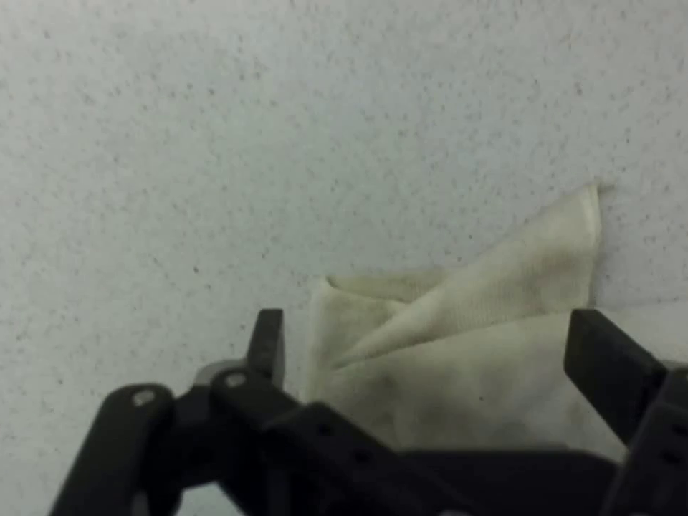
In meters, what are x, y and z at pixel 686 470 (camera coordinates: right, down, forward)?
(0.052, 0.033, 0.083)

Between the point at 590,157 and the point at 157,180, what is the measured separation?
191mm

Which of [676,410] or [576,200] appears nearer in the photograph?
[676,410]

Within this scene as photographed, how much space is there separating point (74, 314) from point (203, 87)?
122 millimetres

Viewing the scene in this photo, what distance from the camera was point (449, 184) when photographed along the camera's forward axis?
9.28 inches

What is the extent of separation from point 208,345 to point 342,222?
87 mm

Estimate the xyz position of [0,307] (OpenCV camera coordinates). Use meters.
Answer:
(-0.163, 0.024, 0.242)

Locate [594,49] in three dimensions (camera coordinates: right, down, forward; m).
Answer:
(0.104, -0.087, 0.225)

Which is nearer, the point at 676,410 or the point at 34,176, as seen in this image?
the point at 676,410

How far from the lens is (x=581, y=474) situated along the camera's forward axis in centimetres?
9.1

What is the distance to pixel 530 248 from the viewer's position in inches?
9.29

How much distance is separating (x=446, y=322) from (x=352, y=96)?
0.109 meters

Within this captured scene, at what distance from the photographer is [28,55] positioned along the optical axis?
224mm

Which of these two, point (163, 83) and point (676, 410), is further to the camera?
point (163, 83)

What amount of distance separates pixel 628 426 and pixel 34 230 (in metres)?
0.242

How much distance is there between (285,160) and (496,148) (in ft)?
0.303

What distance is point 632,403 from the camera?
0.130 metres

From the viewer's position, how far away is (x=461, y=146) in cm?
23.3

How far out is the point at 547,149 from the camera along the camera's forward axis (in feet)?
0.765

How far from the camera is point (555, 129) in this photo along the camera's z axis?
23.1cm

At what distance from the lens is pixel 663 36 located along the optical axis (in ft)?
0.735
